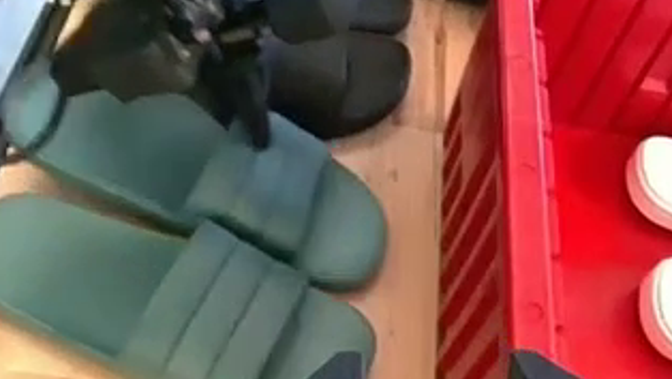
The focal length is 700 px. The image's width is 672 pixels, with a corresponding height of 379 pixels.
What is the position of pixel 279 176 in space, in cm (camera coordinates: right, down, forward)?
(-3.6, -0.7, 46.1)

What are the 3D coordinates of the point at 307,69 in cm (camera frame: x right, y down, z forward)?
(-2.0, -8.5, 51.5)

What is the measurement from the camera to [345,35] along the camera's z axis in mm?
550

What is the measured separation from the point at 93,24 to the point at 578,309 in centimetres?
35.5

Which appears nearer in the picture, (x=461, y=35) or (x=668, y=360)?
(x=668, y=360)

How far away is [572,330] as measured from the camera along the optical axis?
466 mm

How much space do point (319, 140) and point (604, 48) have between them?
224 millimetres

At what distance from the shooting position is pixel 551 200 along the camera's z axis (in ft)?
0.924

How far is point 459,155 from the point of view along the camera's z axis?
1.646ft

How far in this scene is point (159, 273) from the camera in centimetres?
42.7

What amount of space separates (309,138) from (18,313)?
0.708ft

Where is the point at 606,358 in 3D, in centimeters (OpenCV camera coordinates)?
(18.6, 11.5, 45.5)

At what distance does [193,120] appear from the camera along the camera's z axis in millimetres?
497

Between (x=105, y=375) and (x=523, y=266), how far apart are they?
0.278 meters

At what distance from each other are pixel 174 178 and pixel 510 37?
0.241m

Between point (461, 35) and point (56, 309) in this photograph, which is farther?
point (461, 35)

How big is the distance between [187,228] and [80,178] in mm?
79

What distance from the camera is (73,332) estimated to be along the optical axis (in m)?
0.404

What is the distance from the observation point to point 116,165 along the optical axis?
47.0cm

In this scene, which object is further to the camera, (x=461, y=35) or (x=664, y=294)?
(x=461, y=35)

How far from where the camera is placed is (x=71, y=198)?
488 millimetres
